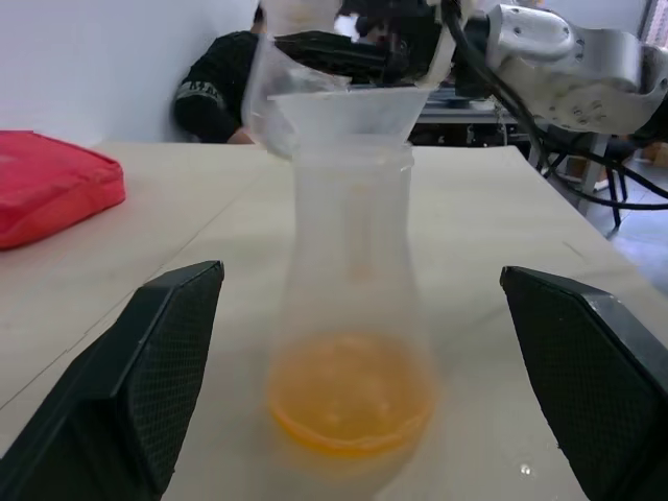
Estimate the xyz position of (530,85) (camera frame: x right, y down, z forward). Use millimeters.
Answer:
(127, -108, 262)

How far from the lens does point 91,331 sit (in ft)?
0.860

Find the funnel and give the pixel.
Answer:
(350, 111)

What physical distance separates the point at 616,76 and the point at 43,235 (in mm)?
496

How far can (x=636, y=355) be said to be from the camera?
6.1cm

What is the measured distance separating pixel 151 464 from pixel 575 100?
30.5cm

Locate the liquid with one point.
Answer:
(350, 403)

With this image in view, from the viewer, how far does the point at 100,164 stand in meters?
0.486

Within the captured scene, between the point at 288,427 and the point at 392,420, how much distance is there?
49 mm

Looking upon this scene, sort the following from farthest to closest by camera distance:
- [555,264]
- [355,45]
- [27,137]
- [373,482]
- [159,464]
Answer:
[27,137]
[555,264]
[355,45]
[373,482]
[159,464]

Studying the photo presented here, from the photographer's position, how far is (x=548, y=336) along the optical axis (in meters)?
0.081

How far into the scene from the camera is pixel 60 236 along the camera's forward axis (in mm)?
408

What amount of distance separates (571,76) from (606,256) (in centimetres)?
18.2

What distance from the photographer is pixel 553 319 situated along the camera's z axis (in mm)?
80

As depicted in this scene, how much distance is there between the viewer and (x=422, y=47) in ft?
0.755

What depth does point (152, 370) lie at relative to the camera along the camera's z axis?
0.063 m

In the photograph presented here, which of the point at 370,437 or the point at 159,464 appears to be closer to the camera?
the point at 159,464

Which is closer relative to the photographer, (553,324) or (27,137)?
(553,324)

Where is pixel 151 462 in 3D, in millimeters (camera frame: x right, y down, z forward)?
(-29, 33, 64)
